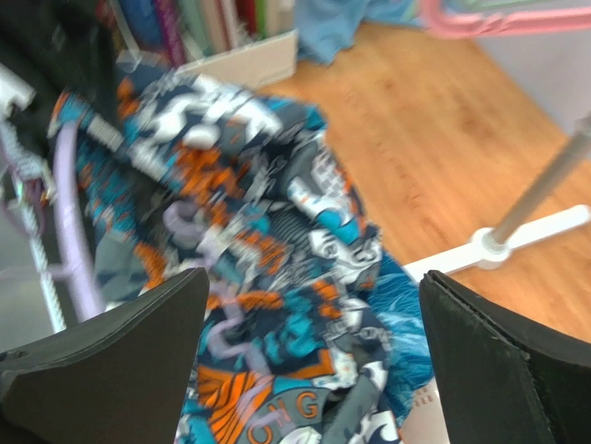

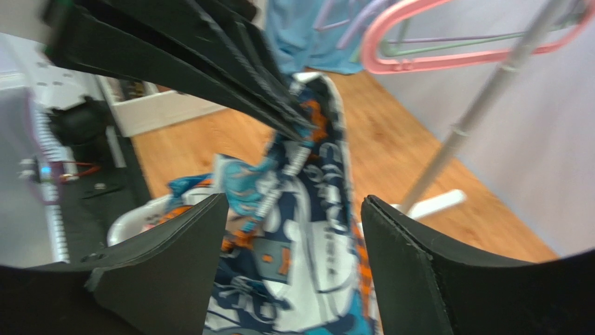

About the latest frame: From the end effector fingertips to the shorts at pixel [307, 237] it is 69 millimeters.
